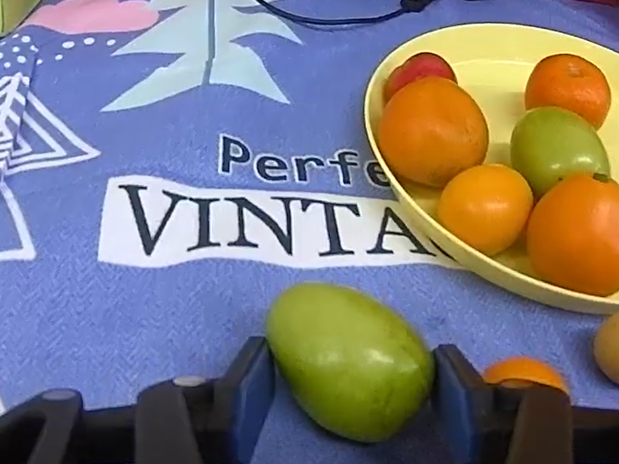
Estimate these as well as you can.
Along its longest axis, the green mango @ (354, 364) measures 4.6 cm.
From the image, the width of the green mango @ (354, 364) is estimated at 3.3 cm.
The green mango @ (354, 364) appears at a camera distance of 13.6 cm.
